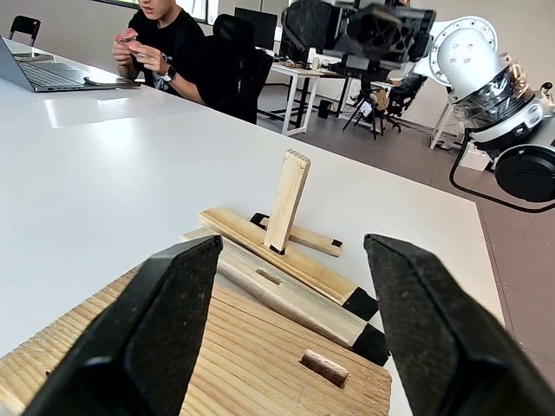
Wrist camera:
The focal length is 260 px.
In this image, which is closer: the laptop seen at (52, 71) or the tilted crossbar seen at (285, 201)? The tilted crossbar is closer.
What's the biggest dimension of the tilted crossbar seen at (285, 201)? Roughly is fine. I'd put the tilted crossbar seen at (285, 201) at 11 centimeters.
